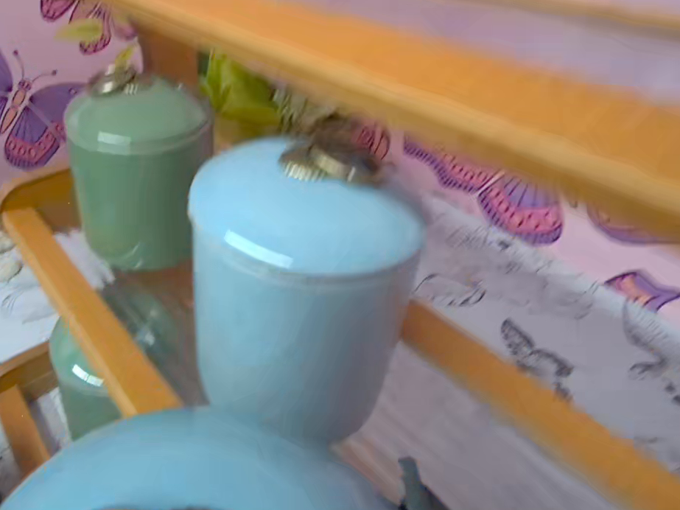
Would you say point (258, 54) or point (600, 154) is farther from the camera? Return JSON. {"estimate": "point (258, 54)"}
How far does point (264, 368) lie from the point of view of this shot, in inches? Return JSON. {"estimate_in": 6.6}
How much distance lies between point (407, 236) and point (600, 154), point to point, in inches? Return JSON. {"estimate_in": 2.9}
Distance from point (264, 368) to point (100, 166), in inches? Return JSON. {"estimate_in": 4.9}
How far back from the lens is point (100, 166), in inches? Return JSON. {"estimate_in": 8.4}
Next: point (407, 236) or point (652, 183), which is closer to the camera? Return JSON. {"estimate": "point (652, 183)"}
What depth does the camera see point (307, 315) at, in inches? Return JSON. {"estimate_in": 6.0}
